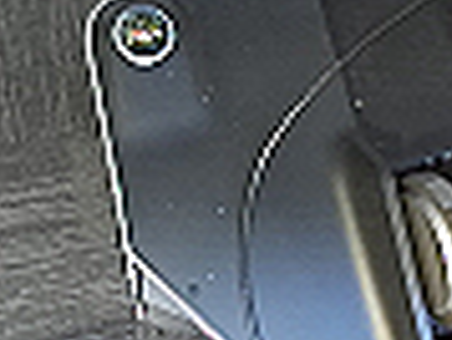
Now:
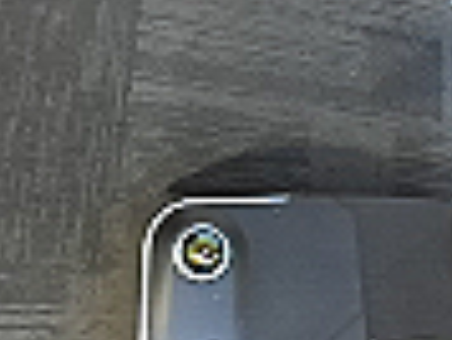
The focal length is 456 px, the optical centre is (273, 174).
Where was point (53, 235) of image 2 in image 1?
[41, 110]
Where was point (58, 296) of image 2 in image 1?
[64, 165]
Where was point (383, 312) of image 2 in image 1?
[367, 70]
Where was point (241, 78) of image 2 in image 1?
out of view
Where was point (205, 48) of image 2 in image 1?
out of view
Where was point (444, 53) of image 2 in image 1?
out of view
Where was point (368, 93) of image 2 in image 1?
out of view
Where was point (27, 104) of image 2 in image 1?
out of view
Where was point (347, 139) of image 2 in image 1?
out of view
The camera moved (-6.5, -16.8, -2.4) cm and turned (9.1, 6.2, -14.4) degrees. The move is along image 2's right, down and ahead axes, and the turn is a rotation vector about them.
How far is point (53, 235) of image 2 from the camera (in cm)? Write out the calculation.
In image 1: (41, 110)
Lens distortion: small
Corrected for the turn = (41, 110) rotated by (-9.1, -6.2, 14.4) degrees = (-3, 116)
Shift in y = 116 − 235 = -119 px
Pixels from centre = 116 − 174 = -58 px
Depth = (focal length × move down − pixels from centre × move ahead) ÷ shift = (456 × (-16.8) − (-58) × (-2.4)) ÷ (-119) = (-7660.8 − 139.2) ÷ (-119) = -7800 ÷ (-119) = 65.5 cm
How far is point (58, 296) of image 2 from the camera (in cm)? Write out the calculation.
In image 1: (64, 165)
Lens distortion: small
Corrected for the turn = (64, 165) rotated by (-9.1, -6.2, 14.4) degrees = (2, 177)
Shift in y = 177 − 296 = -119 px
Pixels from centre = 177 − 174 = 3 px
Depth = (focal length × move down − pixels from centre × move ahead) ÷ shift = (456 × (-16.8) − 3 × (-2.4)) ÷ (-119) = (-7660.8 − (-7.2)) ÷ (-119) = -7653.6 ÷ (-119) = 64.3 cm
